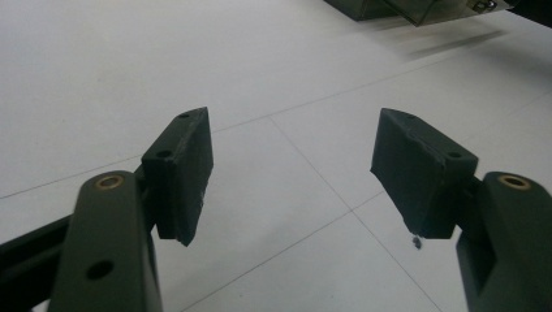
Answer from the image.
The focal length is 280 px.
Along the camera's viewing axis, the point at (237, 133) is 0.20 m out.
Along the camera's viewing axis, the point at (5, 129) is 0.17 m out.
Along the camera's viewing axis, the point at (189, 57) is 0.25 m out.
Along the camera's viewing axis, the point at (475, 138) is 0.23 m out.
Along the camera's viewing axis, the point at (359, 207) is 0.17 m out.
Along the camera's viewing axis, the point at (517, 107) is 0.28 m out.
